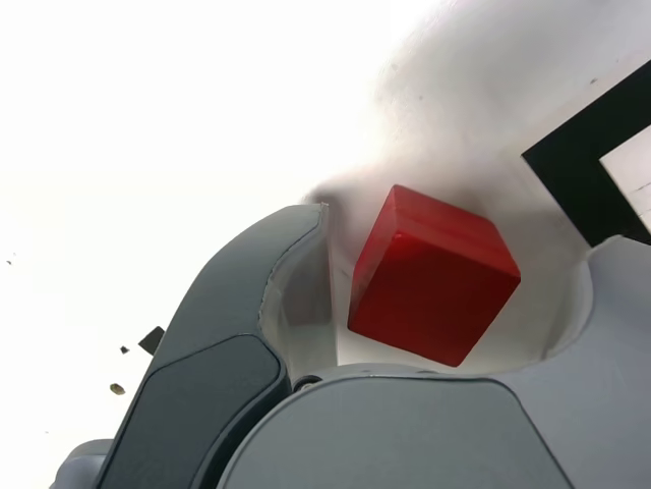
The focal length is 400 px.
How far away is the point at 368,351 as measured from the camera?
0.185m

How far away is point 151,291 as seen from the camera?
18.5 cm

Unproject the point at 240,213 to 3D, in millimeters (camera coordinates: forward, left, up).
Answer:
(160, 33, 13)

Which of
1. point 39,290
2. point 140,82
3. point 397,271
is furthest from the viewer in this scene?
point 39,290

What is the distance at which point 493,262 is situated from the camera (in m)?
0.115

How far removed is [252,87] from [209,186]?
42mm

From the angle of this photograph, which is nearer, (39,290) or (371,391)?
(371,391)

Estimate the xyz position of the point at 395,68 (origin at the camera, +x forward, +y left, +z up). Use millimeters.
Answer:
(128, -23, 57)

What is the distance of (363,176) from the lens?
0.146m

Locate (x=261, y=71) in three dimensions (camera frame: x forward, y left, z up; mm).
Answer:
(133, 20, 58)

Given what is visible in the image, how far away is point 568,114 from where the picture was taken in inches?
5.02

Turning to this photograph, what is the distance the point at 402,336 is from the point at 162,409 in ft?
0.270

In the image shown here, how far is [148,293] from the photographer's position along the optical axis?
0.610ft

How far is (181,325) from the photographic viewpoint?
0.259 ft

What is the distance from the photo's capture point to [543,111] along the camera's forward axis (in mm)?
128

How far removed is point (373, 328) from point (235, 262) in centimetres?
5.5

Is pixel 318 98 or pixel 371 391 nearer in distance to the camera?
pixel 371 391

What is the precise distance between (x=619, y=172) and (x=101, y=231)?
0.203 meters

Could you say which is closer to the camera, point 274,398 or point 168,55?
point 274,398

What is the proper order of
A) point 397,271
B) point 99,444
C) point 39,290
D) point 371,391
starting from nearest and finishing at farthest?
point 371,391 → point 397,271 → point 39,290 → point 99,444

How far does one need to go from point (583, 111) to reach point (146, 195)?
0.161 metres

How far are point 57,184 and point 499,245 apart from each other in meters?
0.174

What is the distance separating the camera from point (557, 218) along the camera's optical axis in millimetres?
144
